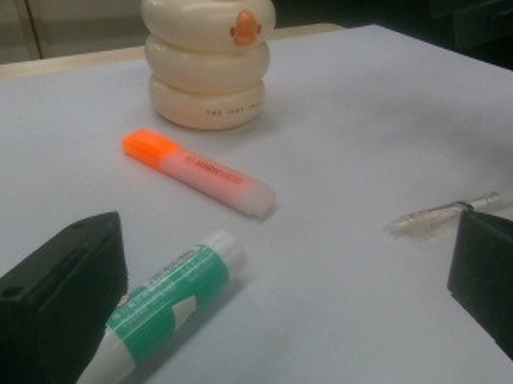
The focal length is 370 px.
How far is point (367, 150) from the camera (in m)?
0.31
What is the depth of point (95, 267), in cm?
7.8
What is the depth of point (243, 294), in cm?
18.8
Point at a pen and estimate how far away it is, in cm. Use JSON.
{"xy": [420, 223], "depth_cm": 23.8}
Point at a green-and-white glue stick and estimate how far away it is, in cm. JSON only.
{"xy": [165, 301], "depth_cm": 15.4}
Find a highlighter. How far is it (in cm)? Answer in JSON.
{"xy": [218, 180], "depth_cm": 23.8}
